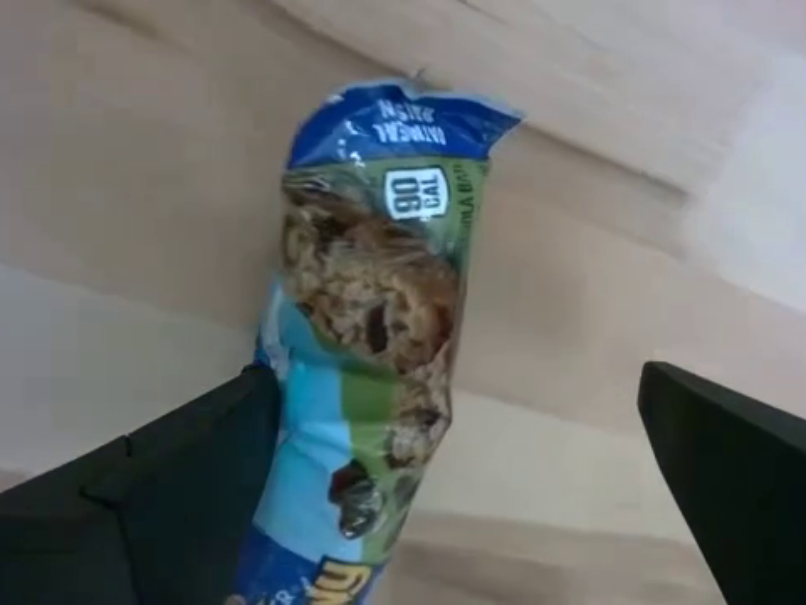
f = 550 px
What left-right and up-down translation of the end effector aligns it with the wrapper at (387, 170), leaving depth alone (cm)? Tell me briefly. 1.6 cm left and 4.5 cm up, roughly.
